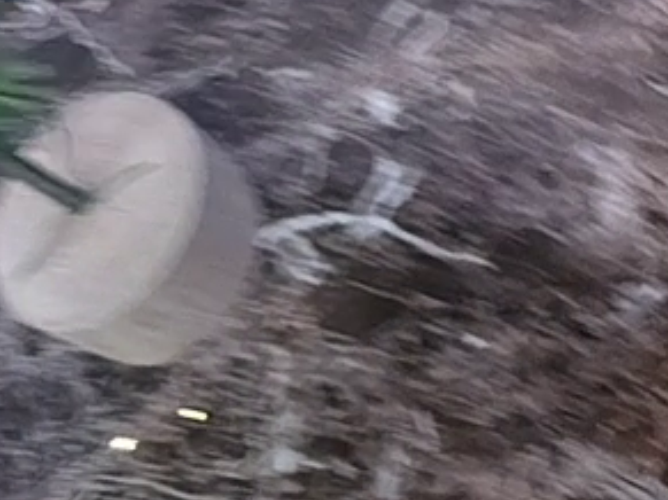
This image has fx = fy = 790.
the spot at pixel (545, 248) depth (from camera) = 26 centimeters.
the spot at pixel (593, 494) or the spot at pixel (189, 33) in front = The spot at pixel (593, 494).
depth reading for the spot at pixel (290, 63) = 32 centimeters.
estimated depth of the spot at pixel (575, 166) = 26 centimeters.
